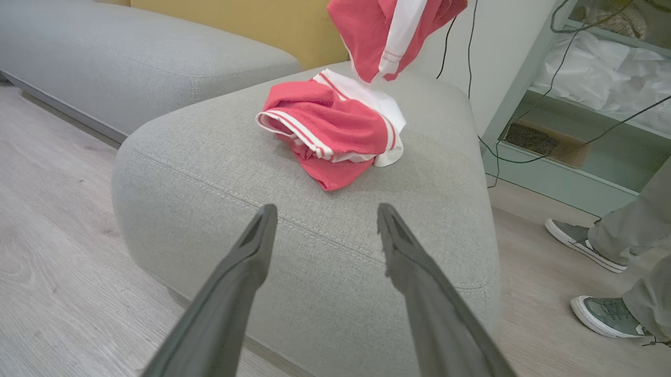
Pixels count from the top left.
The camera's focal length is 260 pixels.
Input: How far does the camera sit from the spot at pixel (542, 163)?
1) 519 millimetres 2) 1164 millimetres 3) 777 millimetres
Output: 2
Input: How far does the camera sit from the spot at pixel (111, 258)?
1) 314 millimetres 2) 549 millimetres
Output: 2
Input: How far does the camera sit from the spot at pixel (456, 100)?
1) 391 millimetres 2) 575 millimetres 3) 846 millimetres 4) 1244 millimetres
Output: 3
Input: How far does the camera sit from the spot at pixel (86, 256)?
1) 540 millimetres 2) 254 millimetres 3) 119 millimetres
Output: 1
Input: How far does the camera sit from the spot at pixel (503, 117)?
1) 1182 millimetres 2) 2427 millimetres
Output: 1
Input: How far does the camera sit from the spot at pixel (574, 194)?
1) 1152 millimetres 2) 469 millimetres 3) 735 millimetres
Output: 1
